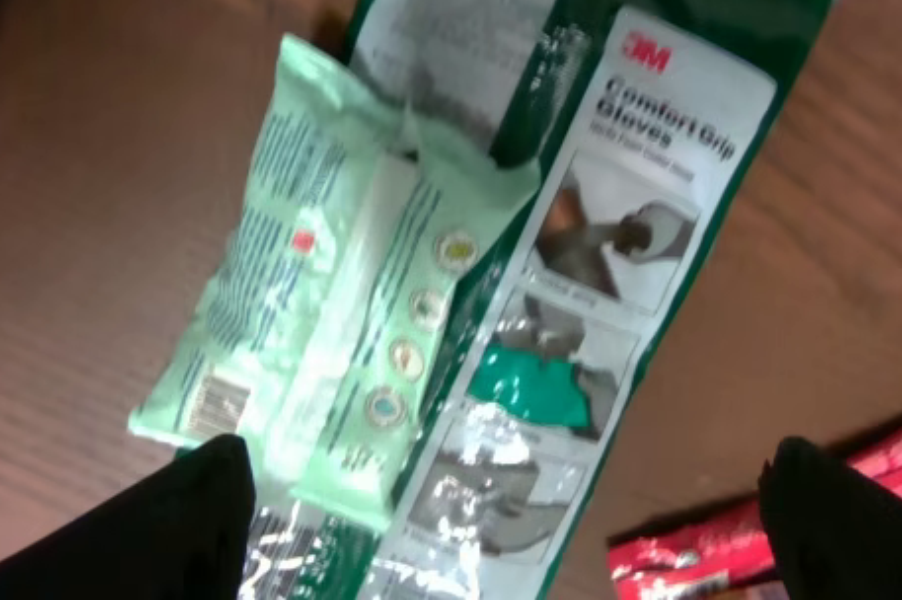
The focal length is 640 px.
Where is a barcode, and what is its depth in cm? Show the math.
Location: (220, 399)
Opposite edges: (195, 402), (239, 418)
Apparent size = √((239 - 195)² + (418 - 402)²) = 47 px
True size ≈ 1.3 cm
Depth = focal length · true size / apparent size = 640 · 1.3 / 47 = 17.7 cm
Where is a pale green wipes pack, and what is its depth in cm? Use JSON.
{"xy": [374, 222], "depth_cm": 17.4}
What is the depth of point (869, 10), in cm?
22.2
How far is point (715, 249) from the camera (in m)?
0.227
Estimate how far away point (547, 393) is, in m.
0.208
